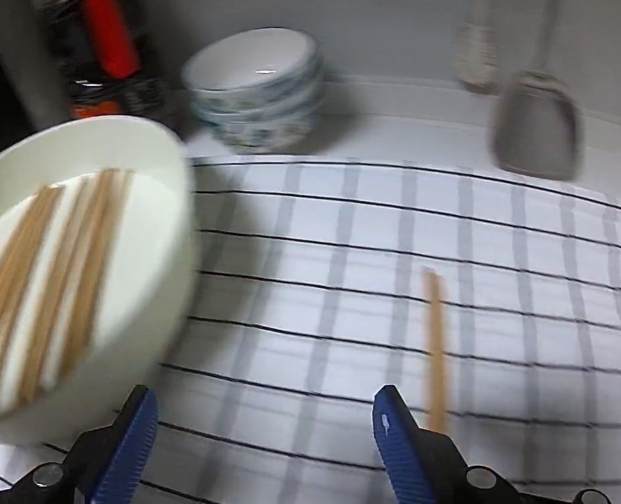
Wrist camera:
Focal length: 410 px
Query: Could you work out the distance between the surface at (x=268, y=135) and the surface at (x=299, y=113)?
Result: approx 3.2 centimetres
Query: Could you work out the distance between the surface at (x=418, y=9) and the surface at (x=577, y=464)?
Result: approx 39.2 centimetres
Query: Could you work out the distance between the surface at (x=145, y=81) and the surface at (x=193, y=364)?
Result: approx 26.4 centimetres
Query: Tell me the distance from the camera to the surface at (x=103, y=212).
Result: 31.5 centimetres.
